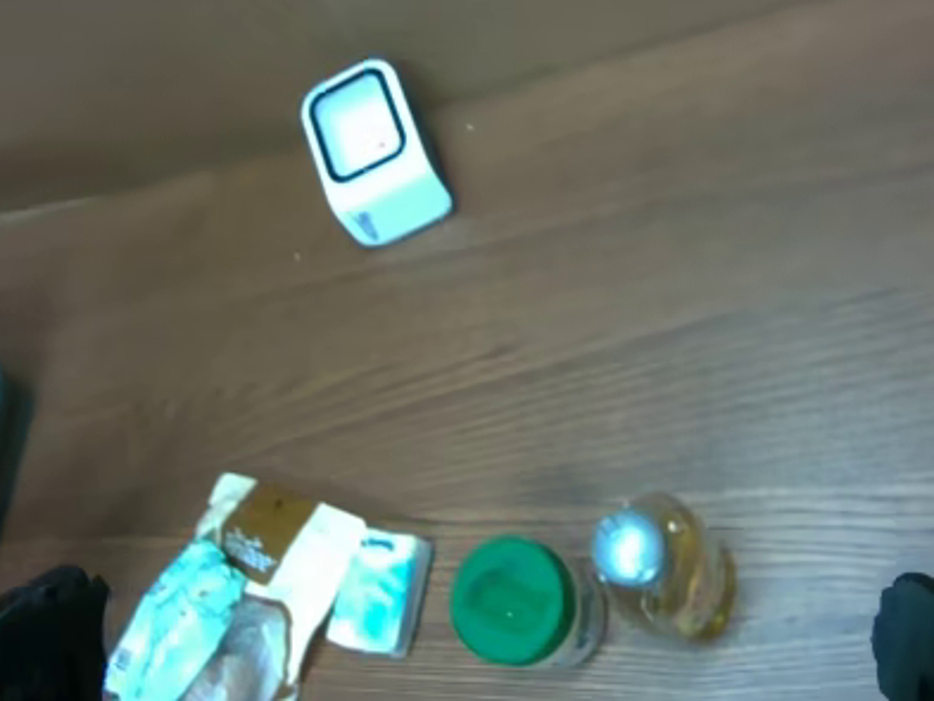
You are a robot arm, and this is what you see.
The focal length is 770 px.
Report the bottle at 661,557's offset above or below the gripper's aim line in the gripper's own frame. down 147 millimeters
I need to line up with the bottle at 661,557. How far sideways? right 62 millimeters
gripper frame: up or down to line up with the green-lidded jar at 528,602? down
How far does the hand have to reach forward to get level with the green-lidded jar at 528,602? roughly 236 millimeters
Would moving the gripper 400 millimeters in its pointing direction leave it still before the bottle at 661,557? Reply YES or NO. NO
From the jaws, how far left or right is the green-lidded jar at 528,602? right 9 millimeters
